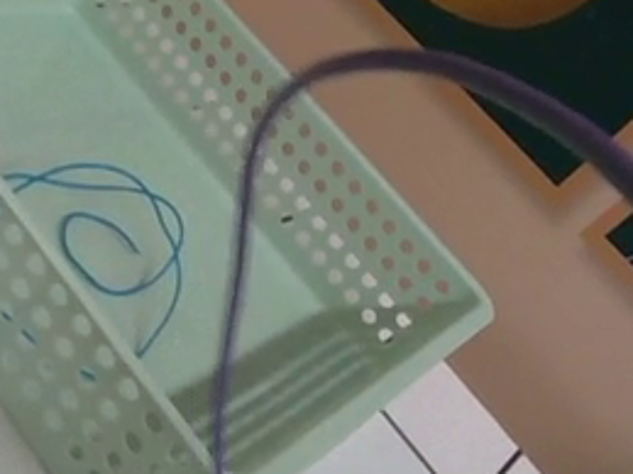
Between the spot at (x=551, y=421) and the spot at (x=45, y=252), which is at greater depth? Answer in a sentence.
From the camera's viewpoint, the farther of the spot at (x=551, y=421) and the spot at (x=45, y=252) is the spot at (x=551, y=421).

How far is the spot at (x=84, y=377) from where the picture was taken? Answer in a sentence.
The camera is separated from the spot at (x=84, y=377) by 34.9 centimetres.

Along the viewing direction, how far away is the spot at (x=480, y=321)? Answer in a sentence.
Relative to the camera, the spot at (x=480, y=321) sits at a depth of 51.3 centimetres.

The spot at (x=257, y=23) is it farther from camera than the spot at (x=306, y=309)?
Yes

